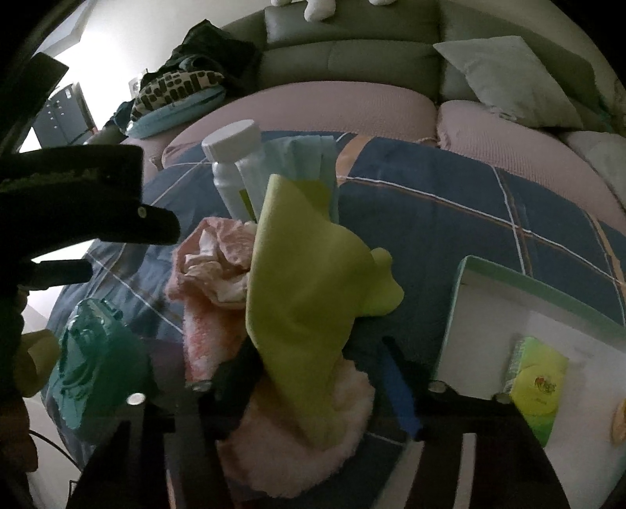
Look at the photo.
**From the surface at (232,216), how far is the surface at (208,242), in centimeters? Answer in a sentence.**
My estimate is 9.5 centimetres.

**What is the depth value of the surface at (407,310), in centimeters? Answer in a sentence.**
It's about 15.9 centimetres away.

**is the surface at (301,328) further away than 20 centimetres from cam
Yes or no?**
no

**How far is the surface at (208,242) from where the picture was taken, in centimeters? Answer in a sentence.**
I'd say 13.5 centimetres.

